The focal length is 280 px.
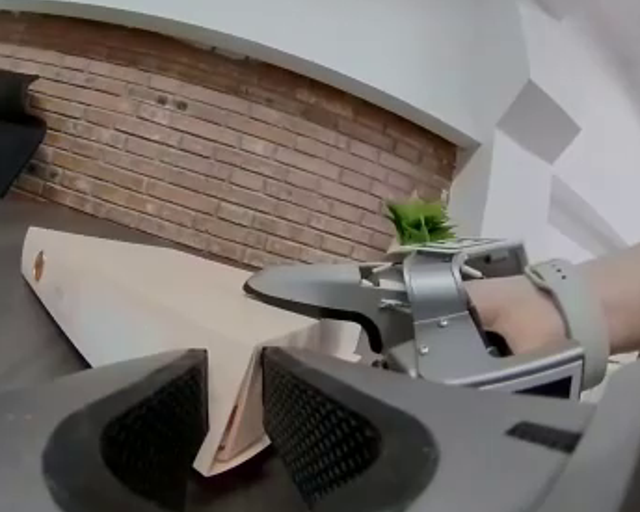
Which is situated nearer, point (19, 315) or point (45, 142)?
point (19, 315)

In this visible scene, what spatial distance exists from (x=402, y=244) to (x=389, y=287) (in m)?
0.43

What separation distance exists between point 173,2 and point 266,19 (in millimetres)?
312

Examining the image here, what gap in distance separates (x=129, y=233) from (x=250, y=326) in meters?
0.76

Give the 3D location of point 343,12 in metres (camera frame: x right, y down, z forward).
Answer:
(0.135, -0.823, 0.778)

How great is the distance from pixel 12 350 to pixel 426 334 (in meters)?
0.27

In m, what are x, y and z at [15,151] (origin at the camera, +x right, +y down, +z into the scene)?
(-0.871, -0.277, 0.470)

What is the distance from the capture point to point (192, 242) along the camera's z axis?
2.766 ft

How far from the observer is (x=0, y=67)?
0.46m

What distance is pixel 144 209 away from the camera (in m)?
0.77

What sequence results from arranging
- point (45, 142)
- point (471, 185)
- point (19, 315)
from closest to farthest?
point (19, 315)
point (45, 142)
point (471, 185)

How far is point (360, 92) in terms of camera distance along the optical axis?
90.1 centimetres

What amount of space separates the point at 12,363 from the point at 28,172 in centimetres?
96.5

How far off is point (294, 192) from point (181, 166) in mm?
394

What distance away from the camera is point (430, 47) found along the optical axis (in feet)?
3.01

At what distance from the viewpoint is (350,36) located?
79.9 cm

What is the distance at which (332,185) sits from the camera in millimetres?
986

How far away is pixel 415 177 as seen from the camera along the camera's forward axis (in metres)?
1.11

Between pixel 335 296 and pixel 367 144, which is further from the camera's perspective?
pixel 367 144

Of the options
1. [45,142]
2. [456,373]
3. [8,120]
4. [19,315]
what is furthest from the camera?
[45,142]

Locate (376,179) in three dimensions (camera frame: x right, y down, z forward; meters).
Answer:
(0.217, -0.276, 1.046)

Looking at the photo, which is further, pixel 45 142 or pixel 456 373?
pixel 45 142

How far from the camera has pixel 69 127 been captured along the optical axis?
2.059ft
